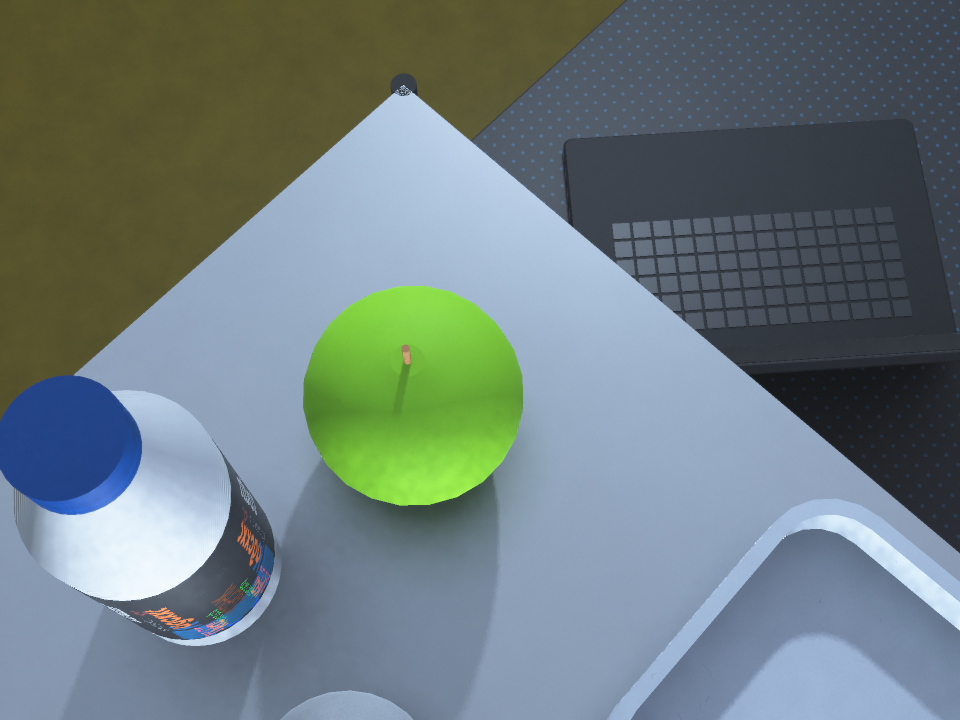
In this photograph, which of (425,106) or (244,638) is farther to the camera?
(425,106)

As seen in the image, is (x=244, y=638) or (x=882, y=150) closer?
(x=244, y=638)

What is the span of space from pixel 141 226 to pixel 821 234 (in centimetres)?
109.2

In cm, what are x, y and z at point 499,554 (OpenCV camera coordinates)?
(0.7, 6.6, 42.6)

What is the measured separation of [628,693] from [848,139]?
0.932 metres

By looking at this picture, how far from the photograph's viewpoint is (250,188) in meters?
1.904

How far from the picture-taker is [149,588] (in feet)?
1.067

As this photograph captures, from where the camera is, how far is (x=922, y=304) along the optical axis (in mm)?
1149

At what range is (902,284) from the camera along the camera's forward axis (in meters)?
1.155

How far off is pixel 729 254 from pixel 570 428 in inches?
29.98

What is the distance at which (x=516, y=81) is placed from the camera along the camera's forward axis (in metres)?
1.966

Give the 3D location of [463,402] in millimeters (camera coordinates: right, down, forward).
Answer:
(-5, 13, 381)

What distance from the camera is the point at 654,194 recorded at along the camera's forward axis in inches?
46.85

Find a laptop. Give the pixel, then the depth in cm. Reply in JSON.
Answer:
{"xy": [776, 239], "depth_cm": 117.3}

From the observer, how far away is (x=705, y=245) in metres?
1.170

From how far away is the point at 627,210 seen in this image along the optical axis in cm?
118.4

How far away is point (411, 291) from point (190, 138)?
1624 mm

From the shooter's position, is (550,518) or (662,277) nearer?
(550,518)
